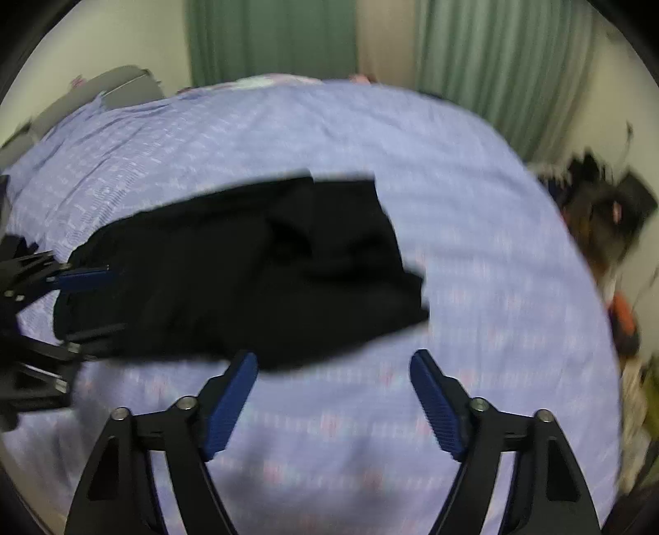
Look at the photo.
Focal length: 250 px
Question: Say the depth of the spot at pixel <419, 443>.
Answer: The spot at pixel <419, 443> sits 19.6 cm from the camera.

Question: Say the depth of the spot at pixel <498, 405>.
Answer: The spot at pixel <498, 405> sits 21.5 cm from the camera.

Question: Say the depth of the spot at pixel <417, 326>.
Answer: The spot at pixel <417, 326> sits 26.7 cm from the camera.

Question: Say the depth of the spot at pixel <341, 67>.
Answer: The spot at pixel <341, 67> sits 135.1 cm from the camera.

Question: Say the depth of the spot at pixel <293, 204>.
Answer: The spot at pixel <293, 204> sits 33.5 cm from the camera.

